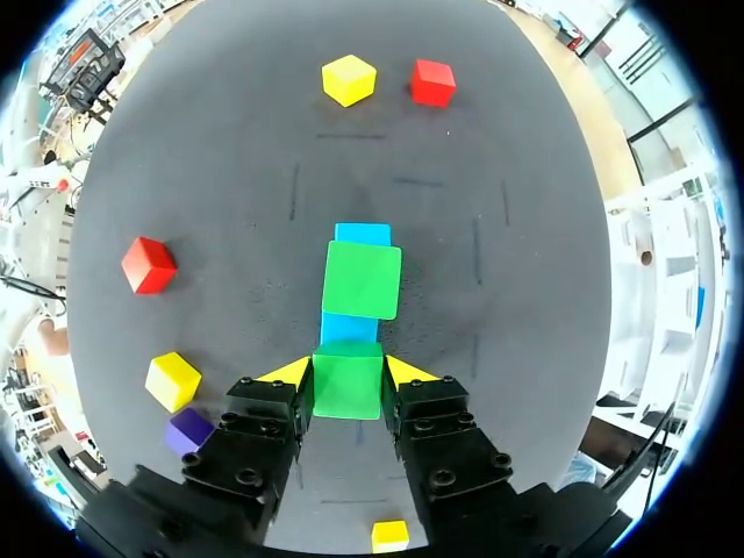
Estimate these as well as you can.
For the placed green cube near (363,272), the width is 0.029 m.
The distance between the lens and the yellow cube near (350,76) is 0.137 m.
